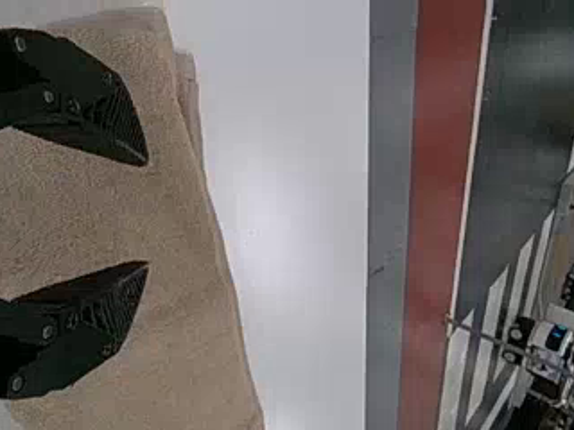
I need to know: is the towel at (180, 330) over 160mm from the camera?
yes
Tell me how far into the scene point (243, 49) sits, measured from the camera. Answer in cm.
approx. 29.7cm
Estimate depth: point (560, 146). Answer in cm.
approx. 492.6cm
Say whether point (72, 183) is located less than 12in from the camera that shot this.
yes
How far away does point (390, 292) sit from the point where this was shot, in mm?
approx. 2433mm
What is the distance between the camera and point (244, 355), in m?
approx. 0.359m
